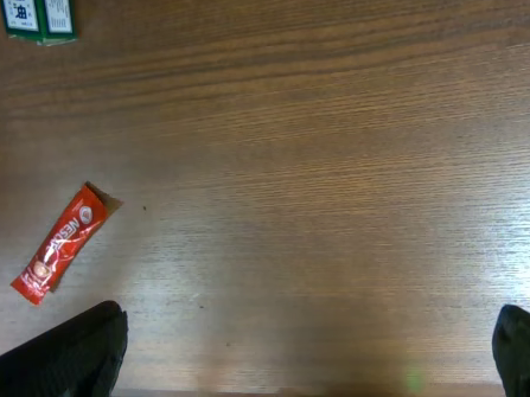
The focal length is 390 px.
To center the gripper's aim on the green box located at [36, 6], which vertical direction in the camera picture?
Up.
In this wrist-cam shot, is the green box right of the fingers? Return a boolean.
False
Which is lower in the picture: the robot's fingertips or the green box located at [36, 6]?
The robot's fingertips.
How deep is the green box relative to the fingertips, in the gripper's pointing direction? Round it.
8 inches.
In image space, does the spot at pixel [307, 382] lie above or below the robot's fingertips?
Below.
